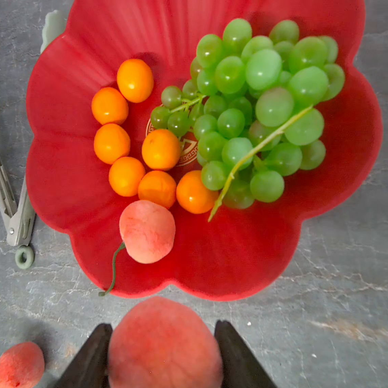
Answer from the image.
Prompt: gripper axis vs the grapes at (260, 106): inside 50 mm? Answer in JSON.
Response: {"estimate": false}

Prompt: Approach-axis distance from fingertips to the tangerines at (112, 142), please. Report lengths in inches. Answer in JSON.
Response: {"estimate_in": 5.4}

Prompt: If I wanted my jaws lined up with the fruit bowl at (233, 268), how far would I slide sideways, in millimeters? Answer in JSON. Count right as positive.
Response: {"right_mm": 47}

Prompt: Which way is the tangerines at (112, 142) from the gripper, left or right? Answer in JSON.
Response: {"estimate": "left"}

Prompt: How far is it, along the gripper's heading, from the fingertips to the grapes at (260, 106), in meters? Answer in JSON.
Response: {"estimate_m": 0.068}

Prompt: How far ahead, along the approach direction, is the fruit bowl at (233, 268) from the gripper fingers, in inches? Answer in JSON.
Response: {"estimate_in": 2.1}

